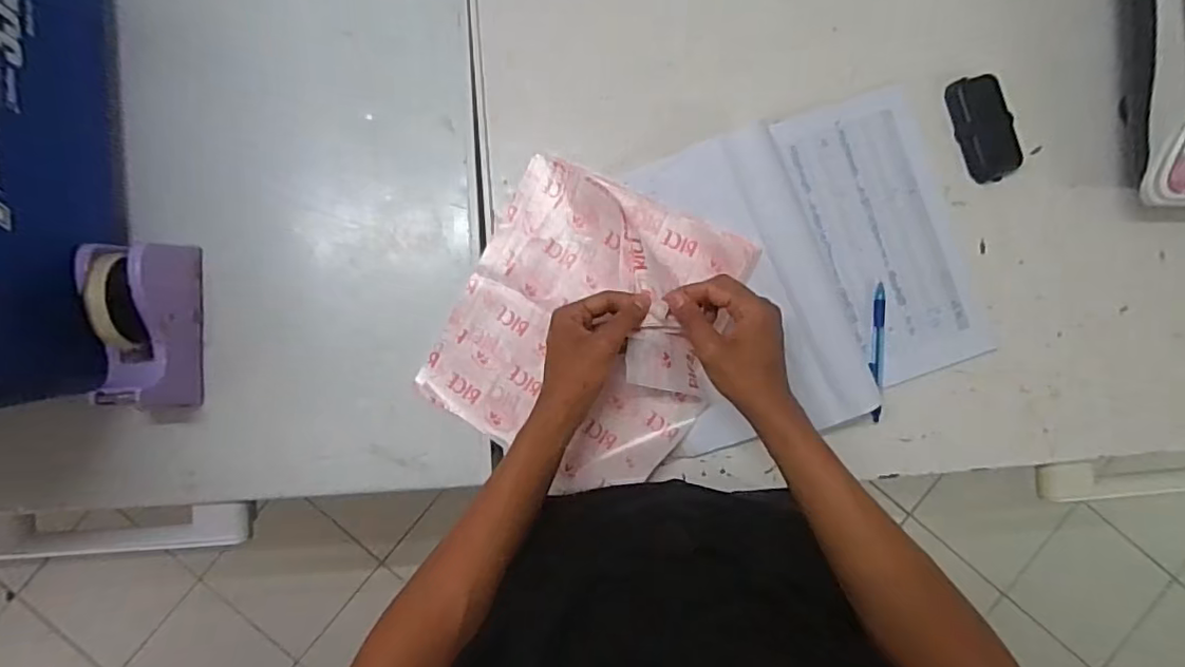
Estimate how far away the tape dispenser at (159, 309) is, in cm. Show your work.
Endpoints: (143, 243), (144, 407)
Physical span: about 15.3 cm
Span in the image = sqrt((144 - 143)^2 + (407 - 243)^2) = 164 px
Focal length: about 610 px
Depth = focal length * physical span / span in the image = 610 * 15.3 / 164 = 56.9 cm
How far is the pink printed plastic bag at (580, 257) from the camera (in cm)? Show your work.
Endpoints: (696, 219), (551, 493)
Physical span: about 30.1 cm
Span in the image = sqrt((696 - 551)^2 + (493 - 219)^2) = 310 px
Depth = focal length * physical span / span in the image = 610 * 30.1 / 310 = 59.2 cm
